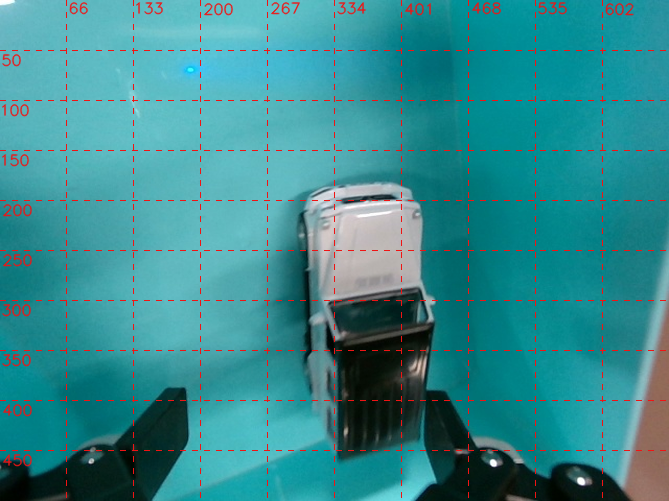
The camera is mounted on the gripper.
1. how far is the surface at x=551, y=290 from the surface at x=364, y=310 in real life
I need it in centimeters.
Estimated: 7.8 centimeters.
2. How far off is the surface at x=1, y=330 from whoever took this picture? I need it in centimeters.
17.0 centimeters.
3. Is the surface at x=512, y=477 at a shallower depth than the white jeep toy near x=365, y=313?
Yes.
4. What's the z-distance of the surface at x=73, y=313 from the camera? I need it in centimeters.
About 17.6 centimeters.
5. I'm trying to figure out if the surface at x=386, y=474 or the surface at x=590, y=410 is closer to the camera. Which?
The surface at x=590, y=410 is nearer the lens.
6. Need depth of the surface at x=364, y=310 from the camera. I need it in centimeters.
Approximately 16.4 centimeters.
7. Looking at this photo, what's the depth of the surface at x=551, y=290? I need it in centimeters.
16.6 centimeters or so.
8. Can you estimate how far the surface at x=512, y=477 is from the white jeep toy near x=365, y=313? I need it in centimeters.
roughly 7.9 centimeters
